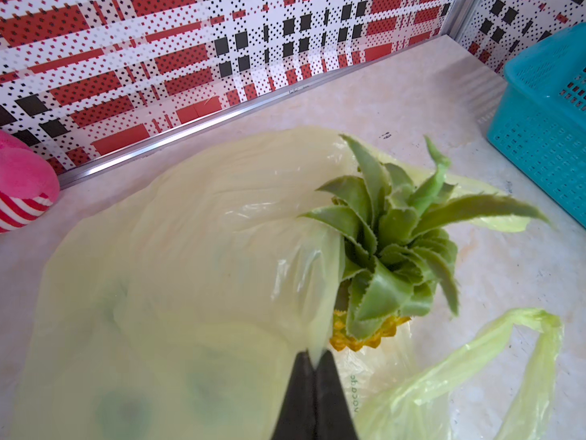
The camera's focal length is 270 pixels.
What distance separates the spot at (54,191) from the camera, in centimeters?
Roughly 30.6 cm from the viewpoint.
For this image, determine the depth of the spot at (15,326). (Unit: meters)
It's about 0.280 m away.
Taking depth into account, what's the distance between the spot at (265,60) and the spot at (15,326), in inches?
17.0 in
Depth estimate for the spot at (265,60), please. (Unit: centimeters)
It's roughly 43.6 cm from the lens.
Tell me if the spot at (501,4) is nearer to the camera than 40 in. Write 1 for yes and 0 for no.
1
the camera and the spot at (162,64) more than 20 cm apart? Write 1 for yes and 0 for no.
1
